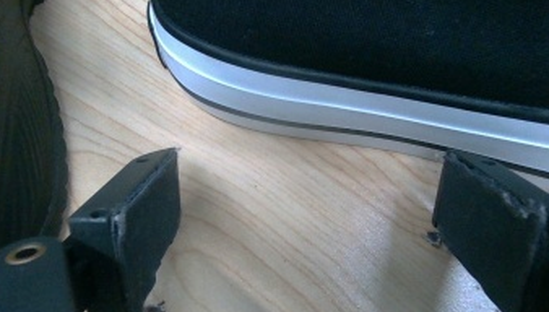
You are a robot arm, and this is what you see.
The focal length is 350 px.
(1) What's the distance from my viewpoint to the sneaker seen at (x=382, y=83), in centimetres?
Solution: 8.5 centimetres
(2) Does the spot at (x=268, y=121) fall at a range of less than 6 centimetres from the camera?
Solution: no
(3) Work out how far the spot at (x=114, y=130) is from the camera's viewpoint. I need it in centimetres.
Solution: 11.8 centimetres
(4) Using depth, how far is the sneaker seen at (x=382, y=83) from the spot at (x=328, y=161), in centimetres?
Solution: 3.4 centimetres
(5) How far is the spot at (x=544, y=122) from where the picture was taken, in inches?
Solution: 3.3 inches
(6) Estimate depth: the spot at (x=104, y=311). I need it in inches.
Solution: 2.5 inches
